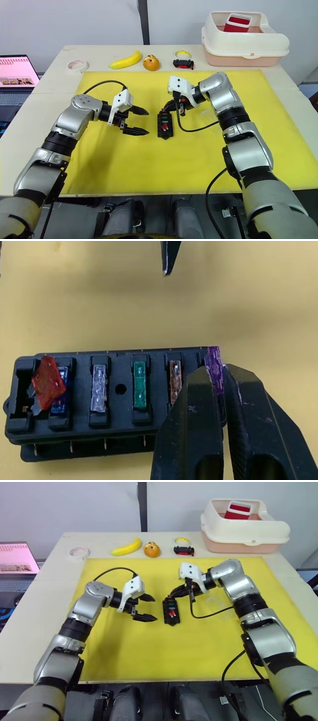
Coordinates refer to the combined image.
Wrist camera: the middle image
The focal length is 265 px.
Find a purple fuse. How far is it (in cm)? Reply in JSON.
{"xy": [214, 365], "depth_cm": 10.4}
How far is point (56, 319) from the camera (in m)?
0.149
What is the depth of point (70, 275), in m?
0.159
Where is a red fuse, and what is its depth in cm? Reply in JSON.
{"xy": [47, 381], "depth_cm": 10.2}
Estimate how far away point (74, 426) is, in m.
0.109
